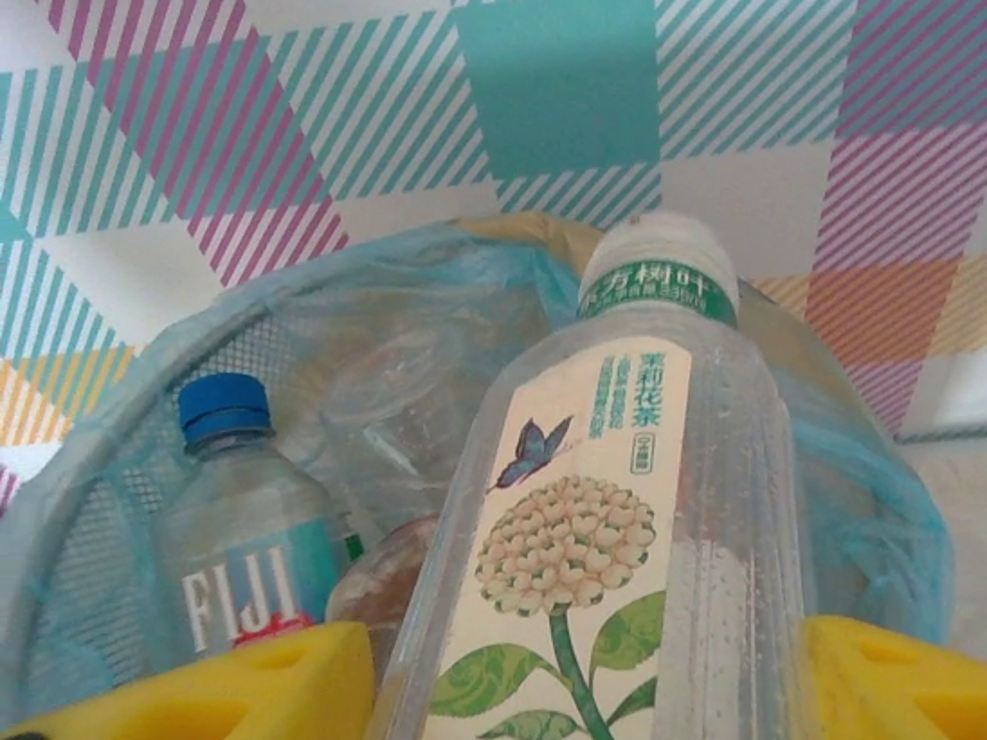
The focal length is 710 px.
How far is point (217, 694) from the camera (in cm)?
7.1
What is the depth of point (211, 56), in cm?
31.8
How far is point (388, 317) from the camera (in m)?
0.291
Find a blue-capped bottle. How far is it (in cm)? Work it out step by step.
Location: (245, 539)
Edges: (157, 520), (339, 523)
Size in pixels = √((339 - 157)² + (523 - 520)²) = 182 px
True size ≈ 5.9 cm
Distance = focal length · true size / size in pixels = 710 · 5.9 / 182 = 23.0 cm
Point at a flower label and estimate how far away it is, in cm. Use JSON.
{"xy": [546, 694], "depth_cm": 8.1}
